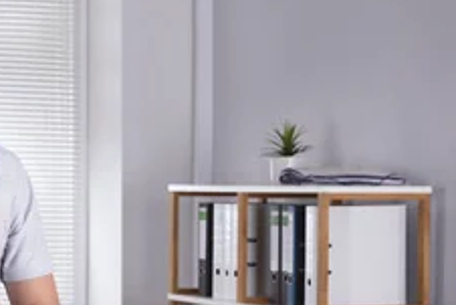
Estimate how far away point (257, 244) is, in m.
5.42
